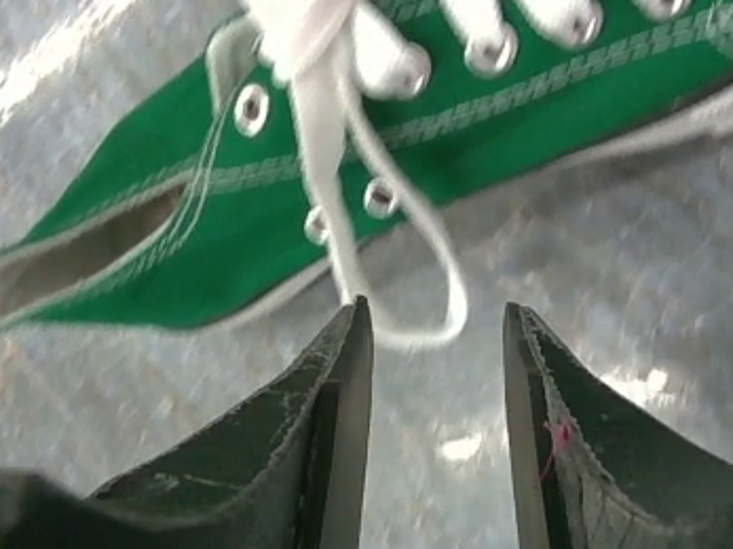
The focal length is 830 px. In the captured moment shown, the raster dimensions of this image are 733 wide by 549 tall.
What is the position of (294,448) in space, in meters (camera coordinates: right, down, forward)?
(-0.007, 0.018, 0.088)

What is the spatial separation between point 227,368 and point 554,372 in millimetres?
180

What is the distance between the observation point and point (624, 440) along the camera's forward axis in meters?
0.086

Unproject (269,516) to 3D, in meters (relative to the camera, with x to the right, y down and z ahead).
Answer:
(-0.008, 0.019, 0.069)

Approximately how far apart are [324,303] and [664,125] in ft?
0.388

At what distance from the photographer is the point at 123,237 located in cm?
21.0

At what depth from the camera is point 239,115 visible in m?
0.175

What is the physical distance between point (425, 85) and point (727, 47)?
5.8cm

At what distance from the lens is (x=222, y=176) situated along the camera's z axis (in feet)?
0.591

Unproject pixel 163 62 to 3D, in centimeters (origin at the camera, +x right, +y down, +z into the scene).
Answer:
(-6.5, -6.9, 27.0)

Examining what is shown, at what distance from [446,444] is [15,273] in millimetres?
120

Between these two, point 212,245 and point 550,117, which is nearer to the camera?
point 550,117

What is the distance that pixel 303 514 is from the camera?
3.29 inches

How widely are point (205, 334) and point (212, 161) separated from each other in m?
0.107

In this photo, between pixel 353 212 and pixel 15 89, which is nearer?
pixel 353 212

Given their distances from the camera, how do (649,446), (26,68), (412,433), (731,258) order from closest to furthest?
(649,446), (731,258), (412,433), (26,68)

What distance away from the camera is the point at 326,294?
248mm

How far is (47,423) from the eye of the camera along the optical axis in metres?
0.326

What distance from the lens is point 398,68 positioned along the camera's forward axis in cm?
15.4

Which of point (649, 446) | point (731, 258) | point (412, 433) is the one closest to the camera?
point (649, 446)

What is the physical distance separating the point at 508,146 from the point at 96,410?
0.201 m

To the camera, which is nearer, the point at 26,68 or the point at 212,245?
the point at 212,245

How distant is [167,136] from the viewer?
8.52 inches
